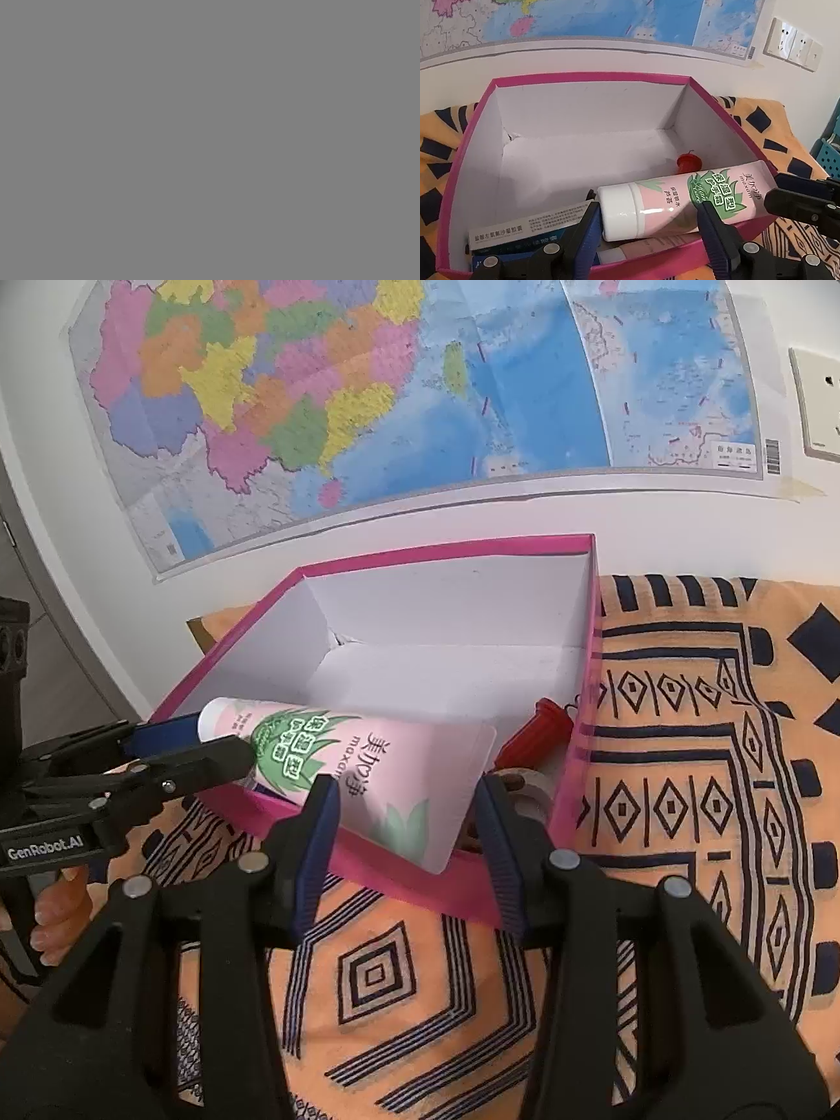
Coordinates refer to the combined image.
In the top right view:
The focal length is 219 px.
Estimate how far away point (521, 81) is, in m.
0.235
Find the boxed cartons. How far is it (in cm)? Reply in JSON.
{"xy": [523, 230], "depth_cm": 13.9}
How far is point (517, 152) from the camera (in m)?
0.270
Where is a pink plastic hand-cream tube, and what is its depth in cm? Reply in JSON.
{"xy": [679, 206], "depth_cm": 12.2}
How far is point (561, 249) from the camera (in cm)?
7.5
